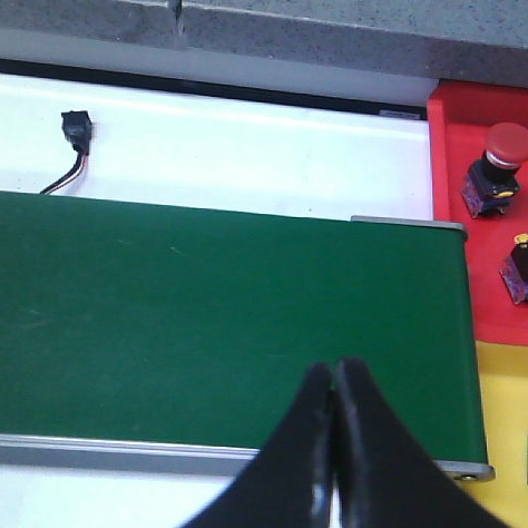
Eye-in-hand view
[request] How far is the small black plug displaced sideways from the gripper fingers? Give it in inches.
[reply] left: 8.6
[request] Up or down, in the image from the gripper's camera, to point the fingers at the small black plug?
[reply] up
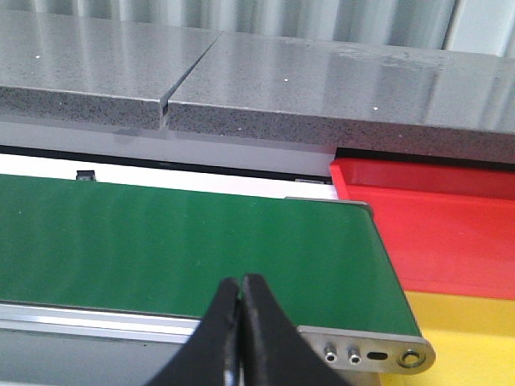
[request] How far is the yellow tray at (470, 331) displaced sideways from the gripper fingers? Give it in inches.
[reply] right: 7.1
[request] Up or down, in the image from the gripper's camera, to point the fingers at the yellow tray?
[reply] down
